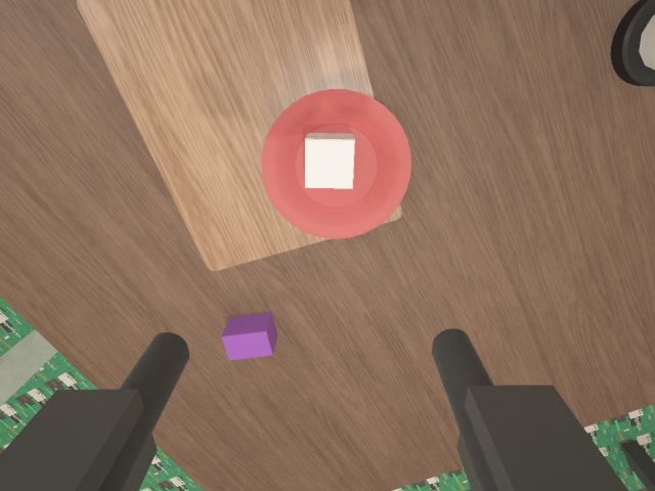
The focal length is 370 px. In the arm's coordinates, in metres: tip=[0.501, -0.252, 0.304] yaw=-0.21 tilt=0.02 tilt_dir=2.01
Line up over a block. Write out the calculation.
Block: at (329, 161)
Spot straight below the gripper: (327, 177)
Error right in the picture ≈ 0.002 m
Error up in the picture ≈ 0.018 m
Picture right, in the arm's axes = (cos(yaw), sin(yaw)) = (cos(-0.21), sin(-0.21)) = (0.978, -0.208)
Picture up, in the arm's axes = (-sin(yaw), cos(yaw)) = (0.208, 0.978)
Move = error right × picture right + error up × picture up = 0.002 × (0.978, -0.208) + 0.018 × (0.208, 0.978) = (0.006, 0.017) m
New position = tip + move = (0.501, -0.252) + (0.006, 0.017) = (0.507, -0.235) m
Length of the move = √(0.006² + 0.017²) = 0.018 m
Lined up to begin with (within 0.02 m)? 0.018 < 0.02, so yes
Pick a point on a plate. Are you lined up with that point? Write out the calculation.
Plate: at (372, 164)
Spot straight below the gripper: (327, 177)
Error right in the picture ≈ 0.052 m
Error up in the picture ≈ 0.003 m
Picture right, in the arm's axes = (cos(yaw), sin(yaw)) = (cos(-0.21), sin(-0.21)) = (0.978, -0.208)
Picture up, in the arm's axes = (-sin(yaw), cos(yaw)) = (0.208, 0.978)
Move = error right × picture right + error up × picture up = 0.052 × (0.978, -0.208) + 0.003 × (0.208, 0.978) = (0.051, -0.008) m
New position = tip + move = (0.501, -0.252) + (0.051, -0.008) = (0.552, -0.260) m
Length of the move = √(0.051² + (-0.008)²) = 0.052 m
Lined up (within 0.02 m)? 0.052 ≥ 0.02, so no
